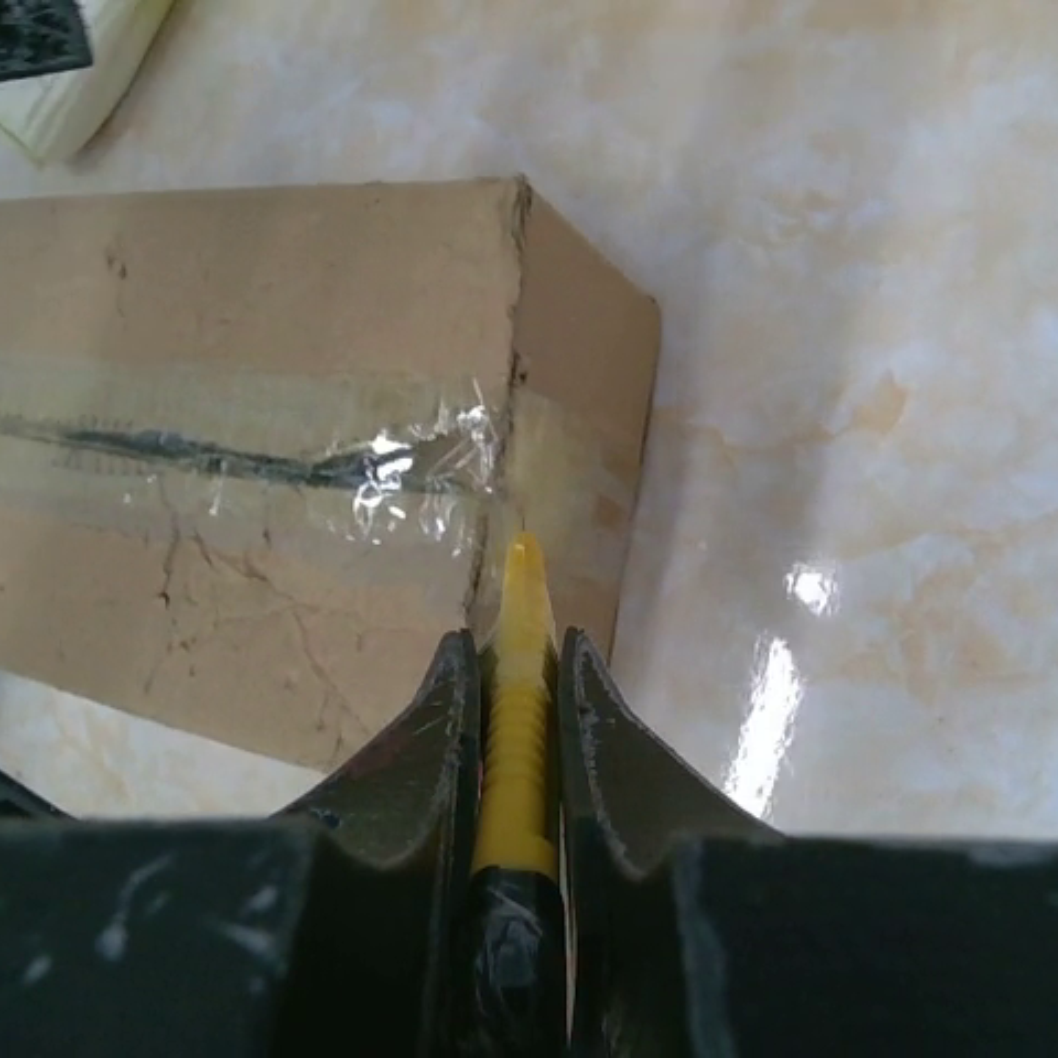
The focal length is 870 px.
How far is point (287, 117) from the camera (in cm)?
39.7
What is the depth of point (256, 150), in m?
0.40
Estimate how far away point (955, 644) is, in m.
0.27
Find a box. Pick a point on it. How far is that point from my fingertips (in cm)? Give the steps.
Where the fingertips would meet: pixel (531, 653), depth ≈ 14.9 cm
Box: pixel (232, 439), depth ≈ 26.1 cm
Forward = object depth − fingertip depth = 26.1 − 14.9 = 11.2 cm
Right of the fingertips ≈ -9.3 cm
Down from the fingertips ≈ -4.9 cm
Straight-line distance = √(forward² + right² + down²) = √(11.2² + (-9.3)² + (-4.9)²) = 15.4 cm
